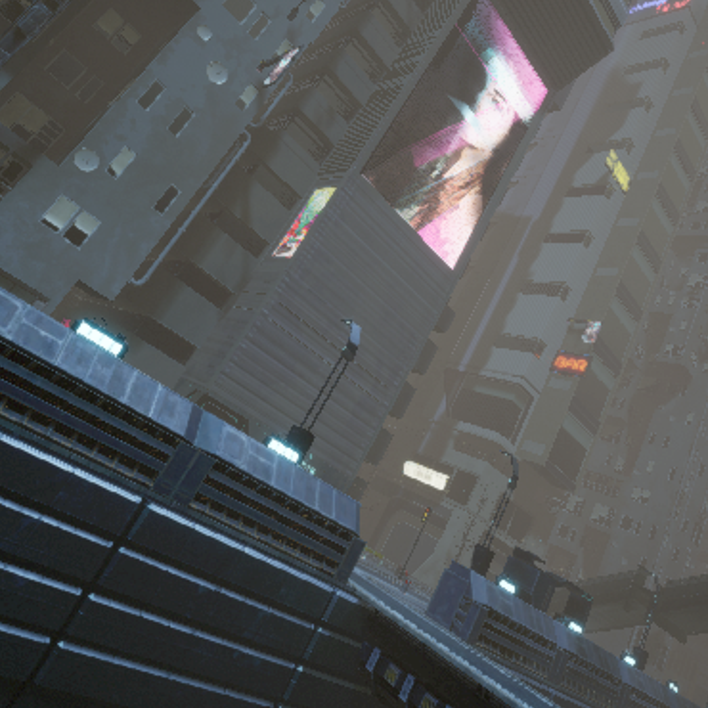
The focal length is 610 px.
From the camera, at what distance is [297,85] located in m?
33.0

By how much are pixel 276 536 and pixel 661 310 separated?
6202 centimetres

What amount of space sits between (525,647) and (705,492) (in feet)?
164

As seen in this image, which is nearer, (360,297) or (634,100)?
(360,297)

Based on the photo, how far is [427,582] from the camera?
48.7 m

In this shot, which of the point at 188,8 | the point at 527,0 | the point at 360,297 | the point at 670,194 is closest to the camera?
the point at 188,8

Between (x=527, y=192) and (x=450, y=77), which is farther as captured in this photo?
(x=527, y=192)

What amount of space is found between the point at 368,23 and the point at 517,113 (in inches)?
491

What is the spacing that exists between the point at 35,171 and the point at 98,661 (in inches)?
662

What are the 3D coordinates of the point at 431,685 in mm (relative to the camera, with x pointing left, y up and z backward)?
(-2032, -8128, -16538)

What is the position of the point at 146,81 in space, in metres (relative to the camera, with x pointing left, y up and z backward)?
(8.33, 11.08, -24.09)

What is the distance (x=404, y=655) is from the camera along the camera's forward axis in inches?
654

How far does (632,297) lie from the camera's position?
5588 centimetres

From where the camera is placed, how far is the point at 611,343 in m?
55.0

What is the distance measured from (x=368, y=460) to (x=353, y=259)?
12256 mm

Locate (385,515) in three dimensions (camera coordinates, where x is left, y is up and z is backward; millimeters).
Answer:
(-2969, -13434, -54988)

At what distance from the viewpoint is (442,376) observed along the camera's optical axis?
58661 millimetres

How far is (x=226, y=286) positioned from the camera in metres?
29.1

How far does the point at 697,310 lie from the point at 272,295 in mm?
53545

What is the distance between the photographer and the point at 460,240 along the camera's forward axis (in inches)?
1392

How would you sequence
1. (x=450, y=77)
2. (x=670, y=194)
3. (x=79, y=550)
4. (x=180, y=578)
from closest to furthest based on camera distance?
(x=79, y=550)
(x=180, y=578)
(x=450, y=77)
(x=670, y=194)

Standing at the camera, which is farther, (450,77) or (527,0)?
(450,77)

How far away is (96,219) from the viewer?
947 inches
